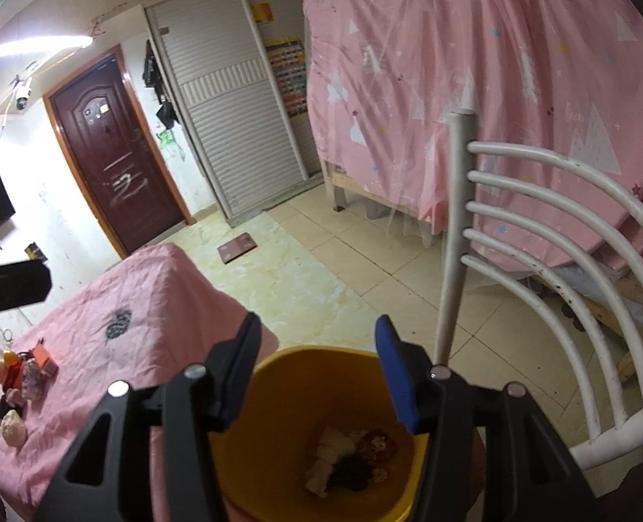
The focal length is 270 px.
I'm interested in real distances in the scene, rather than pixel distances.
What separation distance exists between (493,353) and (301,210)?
1.628 m

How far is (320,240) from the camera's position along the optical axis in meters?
1.641

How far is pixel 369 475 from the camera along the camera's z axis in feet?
1.029

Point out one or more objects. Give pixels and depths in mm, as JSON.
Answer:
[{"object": "white chair", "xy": [532, 227], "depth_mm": 195}, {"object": "yellow bin", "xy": [269, 419], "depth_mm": 305}]

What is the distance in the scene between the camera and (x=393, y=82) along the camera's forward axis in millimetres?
975

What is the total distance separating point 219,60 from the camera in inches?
57.10

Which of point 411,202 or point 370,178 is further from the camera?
point 370,178

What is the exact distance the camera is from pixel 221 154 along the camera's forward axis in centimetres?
181.3

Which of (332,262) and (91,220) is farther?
(91,220)

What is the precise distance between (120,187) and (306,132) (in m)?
1.859

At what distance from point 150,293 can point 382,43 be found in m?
1.257

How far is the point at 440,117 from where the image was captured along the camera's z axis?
32.64 inches

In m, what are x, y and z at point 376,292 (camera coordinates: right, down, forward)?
(0.249, 0.142, 1.208)

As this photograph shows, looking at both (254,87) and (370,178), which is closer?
(370,178)

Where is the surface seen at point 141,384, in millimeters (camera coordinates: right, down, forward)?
(-154, 107, 176)

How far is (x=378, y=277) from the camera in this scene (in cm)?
126.8

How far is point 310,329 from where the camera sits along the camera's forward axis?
1.138m

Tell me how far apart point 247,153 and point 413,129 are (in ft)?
4.441
